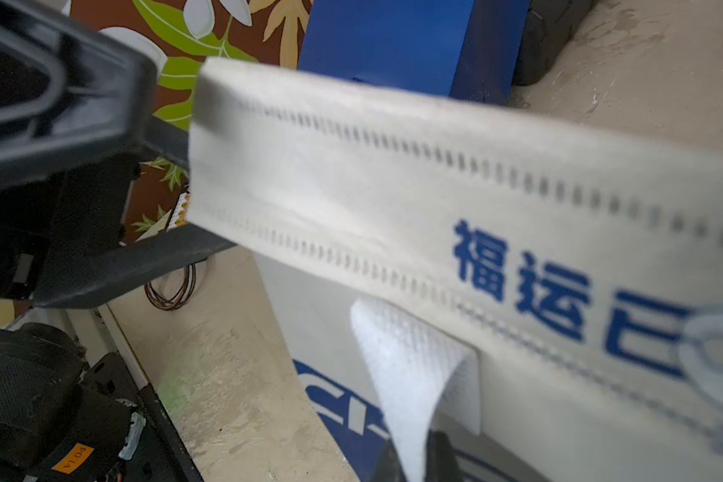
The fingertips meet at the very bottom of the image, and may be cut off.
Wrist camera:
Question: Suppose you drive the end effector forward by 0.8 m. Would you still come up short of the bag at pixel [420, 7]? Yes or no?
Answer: No

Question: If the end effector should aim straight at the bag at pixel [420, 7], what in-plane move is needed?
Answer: Shift 0.004 m to the right and 0.081 m up.

